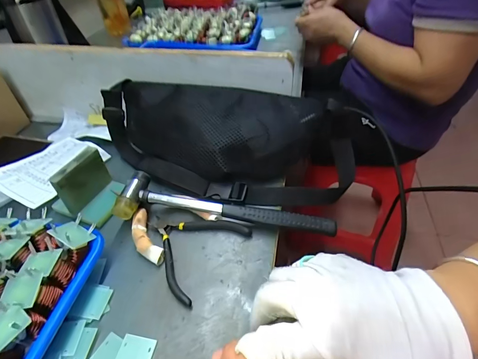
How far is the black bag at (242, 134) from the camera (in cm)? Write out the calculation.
Edges: (108, 131), (353, 155)
Real span across the line of sight ≈ 33.1 cm
Span in the image = sqrt((353 - 108)^2 + (155 - 131)^2) = 246 px
Focal length ≈ 300 px
Depth = focal length * real span / span in the image = 300 * 33.1 / 246 = 40.4 cm
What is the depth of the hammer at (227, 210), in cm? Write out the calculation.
Edges: (113, 206), (336, 223)
Real span across the line of sight ≈ 25.9 cm
Span in the image = sqrt((336 - 113)^2 + (223 - 206)^2) = 224 px
Depth = focal length * real span / span in the image = 300 * 25.9 / 224 = 34.7 cm
